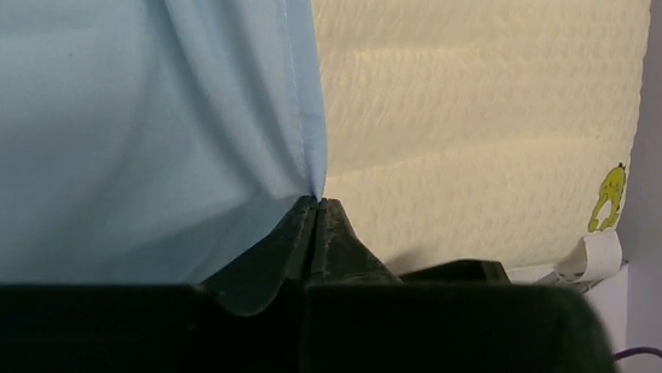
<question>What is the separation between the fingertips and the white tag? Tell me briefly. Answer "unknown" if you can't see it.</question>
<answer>31.7 centimeters away.</answer>
